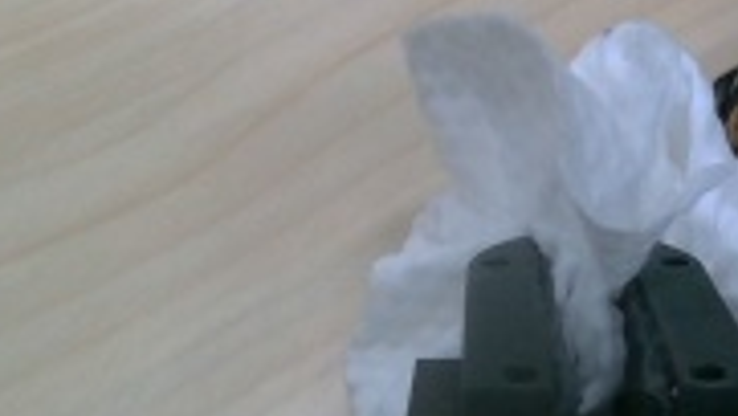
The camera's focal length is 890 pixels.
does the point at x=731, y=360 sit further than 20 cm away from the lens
no
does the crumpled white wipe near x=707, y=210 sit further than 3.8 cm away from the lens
yes
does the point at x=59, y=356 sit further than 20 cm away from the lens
no
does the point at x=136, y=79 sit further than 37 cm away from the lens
no
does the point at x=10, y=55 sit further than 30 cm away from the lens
no
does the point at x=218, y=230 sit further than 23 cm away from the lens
no
